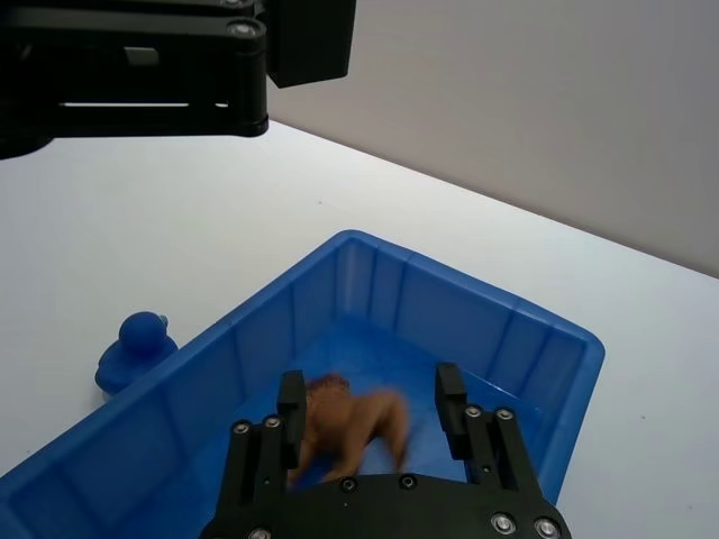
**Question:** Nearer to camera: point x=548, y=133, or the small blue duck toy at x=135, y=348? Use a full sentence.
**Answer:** Of the two, point x=548, y=133 and the small blue duck toy at x=135, y=348, the one nearest the camera is the small blue duck toy at x=135, y=348.

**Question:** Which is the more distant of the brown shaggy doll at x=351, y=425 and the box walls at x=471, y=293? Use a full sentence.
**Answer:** Comparing how far the brown shaggy doll at x=351, y=425 and the box walls at x=471, y=293 are from the camera, the farther is the box walls.

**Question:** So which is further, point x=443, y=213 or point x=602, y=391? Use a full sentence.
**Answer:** Of point x=443, y=213 and point x=602, y=391, the more remote from the camera is point x=443, y=213.

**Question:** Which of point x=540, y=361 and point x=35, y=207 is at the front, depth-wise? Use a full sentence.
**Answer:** Of point x=35, y=207 and point x=540, y=361, the one nearer the lens is point x=540, y=361.

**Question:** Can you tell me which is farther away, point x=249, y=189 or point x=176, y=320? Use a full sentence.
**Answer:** Comparing point x=249, y=189 with point x=176, y=320, the object at greater depth is point x=249, y=189.

